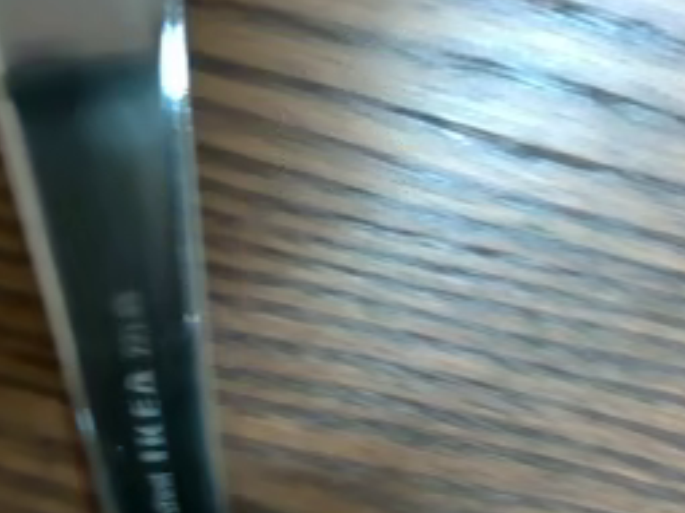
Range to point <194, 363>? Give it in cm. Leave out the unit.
8.5
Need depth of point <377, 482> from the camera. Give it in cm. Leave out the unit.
9.1
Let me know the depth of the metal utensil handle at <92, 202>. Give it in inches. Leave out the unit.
3.1
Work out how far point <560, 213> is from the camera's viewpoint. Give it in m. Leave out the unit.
0.088
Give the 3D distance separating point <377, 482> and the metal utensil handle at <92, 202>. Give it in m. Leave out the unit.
0.041
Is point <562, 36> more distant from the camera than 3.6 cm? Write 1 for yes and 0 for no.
1
